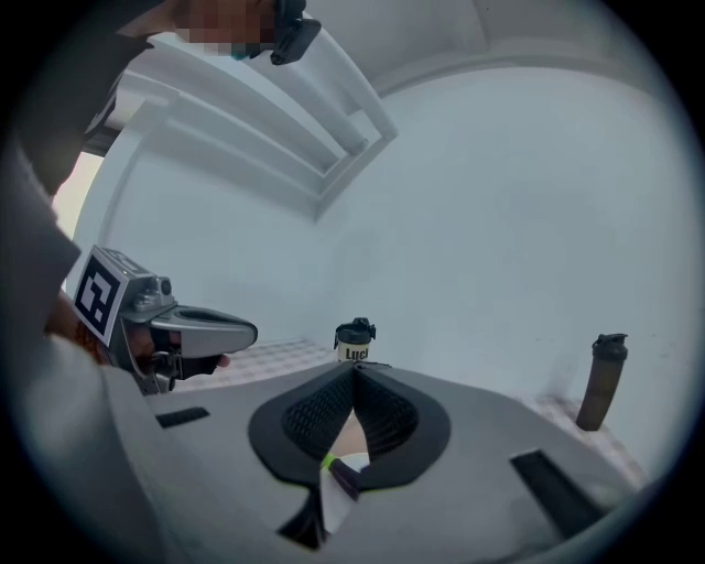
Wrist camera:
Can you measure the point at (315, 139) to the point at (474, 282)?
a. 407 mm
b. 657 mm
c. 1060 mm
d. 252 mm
c
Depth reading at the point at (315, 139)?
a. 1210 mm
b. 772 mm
b
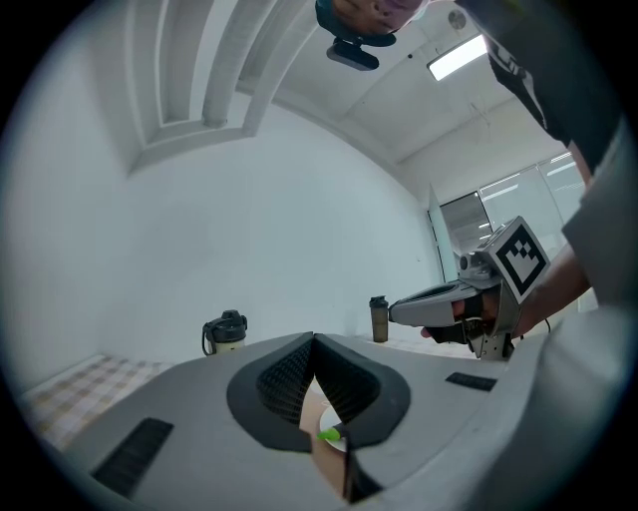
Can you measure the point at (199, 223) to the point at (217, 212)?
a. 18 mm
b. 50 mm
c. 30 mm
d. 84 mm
d
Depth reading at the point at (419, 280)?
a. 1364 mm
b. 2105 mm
a
